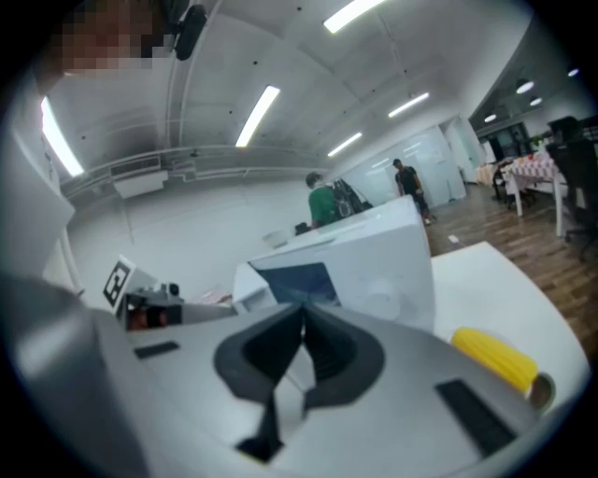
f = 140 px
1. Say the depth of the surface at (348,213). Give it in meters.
1.33m.
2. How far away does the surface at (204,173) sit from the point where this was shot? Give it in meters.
2.32m.
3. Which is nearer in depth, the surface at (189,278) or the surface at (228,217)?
The surface at (189,278).
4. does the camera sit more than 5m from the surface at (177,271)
No.
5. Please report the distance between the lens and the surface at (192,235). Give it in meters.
2.44m.
